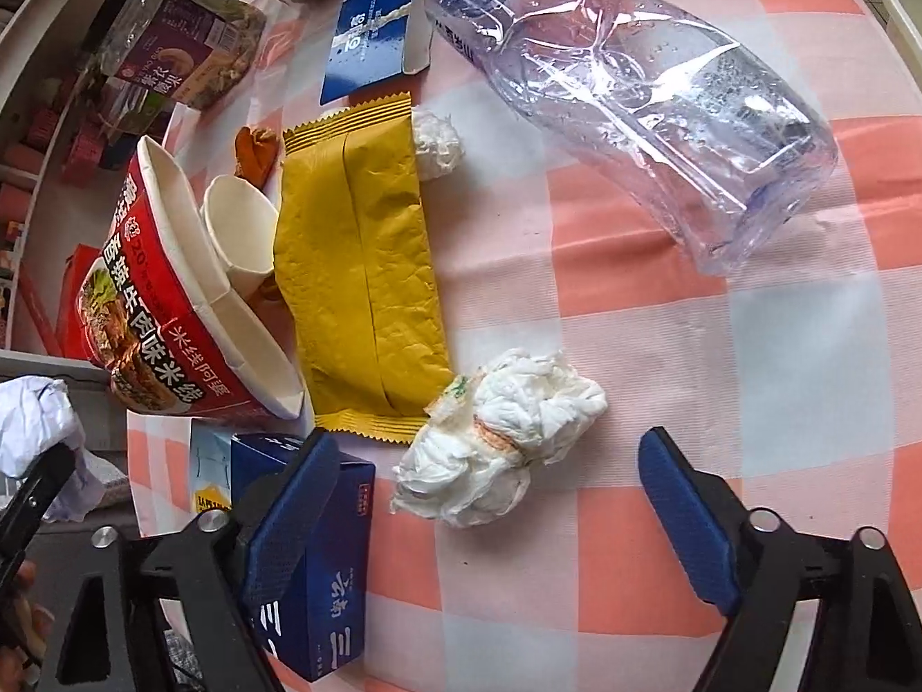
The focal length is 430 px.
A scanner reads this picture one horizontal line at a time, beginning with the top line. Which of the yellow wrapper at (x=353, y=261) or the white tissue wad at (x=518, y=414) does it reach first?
the yellow wrapper
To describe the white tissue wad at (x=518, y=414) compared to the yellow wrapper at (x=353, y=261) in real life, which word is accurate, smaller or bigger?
smaller
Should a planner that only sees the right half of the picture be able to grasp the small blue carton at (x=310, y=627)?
no
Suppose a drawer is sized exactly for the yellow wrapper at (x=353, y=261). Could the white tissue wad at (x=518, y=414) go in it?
yes
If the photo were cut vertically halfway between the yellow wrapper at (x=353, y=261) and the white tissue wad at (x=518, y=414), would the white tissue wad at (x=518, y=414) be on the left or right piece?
right
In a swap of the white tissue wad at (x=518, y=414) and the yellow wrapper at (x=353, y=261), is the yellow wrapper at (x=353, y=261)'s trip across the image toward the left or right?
right
